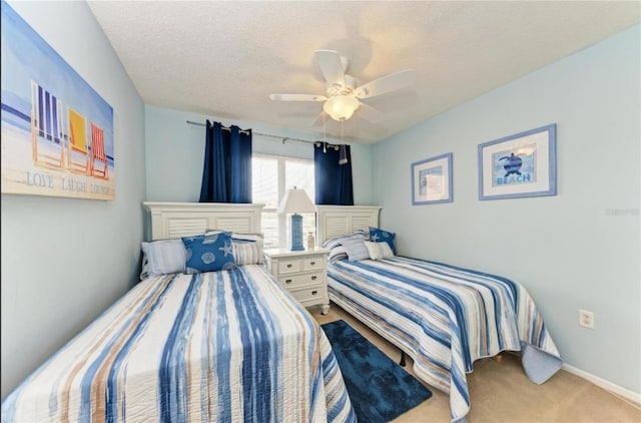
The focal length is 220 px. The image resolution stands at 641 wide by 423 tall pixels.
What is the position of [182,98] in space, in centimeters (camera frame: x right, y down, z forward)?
(-137, -112, 222)

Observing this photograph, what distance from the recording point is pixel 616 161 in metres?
1.48

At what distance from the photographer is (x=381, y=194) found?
3525mm

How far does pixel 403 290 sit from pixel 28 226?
2068 millimetres

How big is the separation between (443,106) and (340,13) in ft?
5.45

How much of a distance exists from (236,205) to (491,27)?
2.59 metres

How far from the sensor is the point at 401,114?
2592 mm

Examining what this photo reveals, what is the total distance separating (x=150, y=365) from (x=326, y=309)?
2024 mm

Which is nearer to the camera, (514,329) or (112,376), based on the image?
(112,376)

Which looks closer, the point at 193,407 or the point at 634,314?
the point at 193,407

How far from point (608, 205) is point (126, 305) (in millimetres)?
3083

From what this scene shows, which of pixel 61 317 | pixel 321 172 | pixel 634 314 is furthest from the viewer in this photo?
pixel 321 172

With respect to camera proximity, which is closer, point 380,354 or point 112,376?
point 112,376

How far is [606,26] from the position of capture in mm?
1398

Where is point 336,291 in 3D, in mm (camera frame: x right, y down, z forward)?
(184, 945, 2646)

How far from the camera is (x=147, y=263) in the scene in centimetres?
190

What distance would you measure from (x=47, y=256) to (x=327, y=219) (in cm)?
257

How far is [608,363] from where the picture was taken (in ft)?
4.91

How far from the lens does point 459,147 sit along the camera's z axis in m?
2.40

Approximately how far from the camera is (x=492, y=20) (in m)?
1.33

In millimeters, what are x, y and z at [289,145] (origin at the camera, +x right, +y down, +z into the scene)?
(-419, -901, 3061)

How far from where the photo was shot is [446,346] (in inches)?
54.9

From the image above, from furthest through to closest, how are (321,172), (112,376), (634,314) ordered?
(321,172), (634,314), (112,376)
